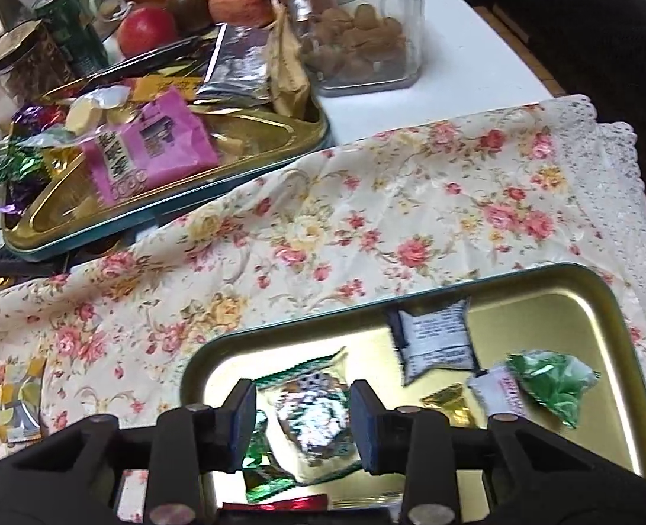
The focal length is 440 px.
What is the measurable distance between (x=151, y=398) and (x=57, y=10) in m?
0.436

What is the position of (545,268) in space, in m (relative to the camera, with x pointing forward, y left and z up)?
(0.277, -0.153, -0.003)

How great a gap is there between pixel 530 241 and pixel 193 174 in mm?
267

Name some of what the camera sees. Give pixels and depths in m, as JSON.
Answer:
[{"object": "gold tray", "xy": [608, 308], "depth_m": 0.267}]

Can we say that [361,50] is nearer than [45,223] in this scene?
No

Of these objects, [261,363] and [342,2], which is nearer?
[261,363]

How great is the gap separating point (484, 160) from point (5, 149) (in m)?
0.472

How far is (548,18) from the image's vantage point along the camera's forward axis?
0.694 metres

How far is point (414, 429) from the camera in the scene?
8.5 cm

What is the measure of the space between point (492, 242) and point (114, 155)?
30.4cm

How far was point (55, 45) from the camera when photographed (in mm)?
401

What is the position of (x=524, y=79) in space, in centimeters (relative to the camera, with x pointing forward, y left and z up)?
(40.9, -21.6, 19.7)

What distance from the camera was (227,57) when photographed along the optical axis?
36.1 centimetres

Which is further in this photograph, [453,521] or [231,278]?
[231,278]

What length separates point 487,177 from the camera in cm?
35.1

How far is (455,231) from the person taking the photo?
1.081 ft

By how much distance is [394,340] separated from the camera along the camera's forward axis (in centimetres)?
28.5

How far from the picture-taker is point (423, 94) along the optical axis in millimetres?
407
